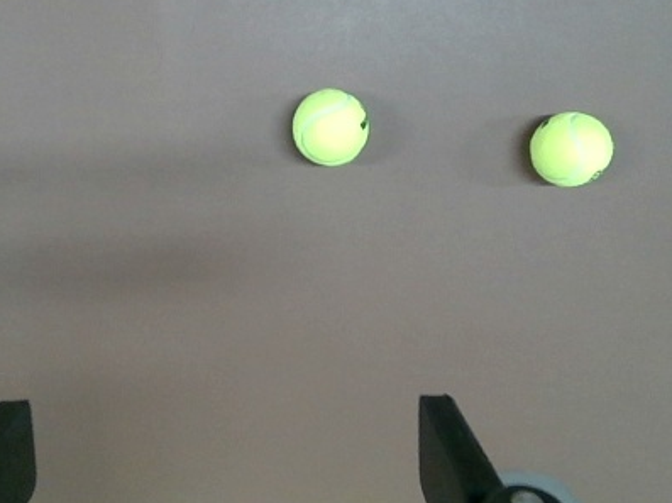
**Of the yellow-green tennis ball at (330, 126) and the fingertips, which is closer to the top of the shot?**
the yellow-green tennis ball at (330, 126)

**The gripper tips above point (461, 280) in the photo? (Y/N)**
N

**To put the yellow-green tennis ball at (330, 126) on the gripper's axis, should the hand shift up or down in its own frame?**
up

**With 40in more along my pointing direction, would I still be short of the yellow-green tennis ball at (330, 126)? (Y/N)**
N

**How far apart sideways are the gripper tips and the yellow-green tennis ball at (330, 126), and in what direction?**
6.6cm to the right

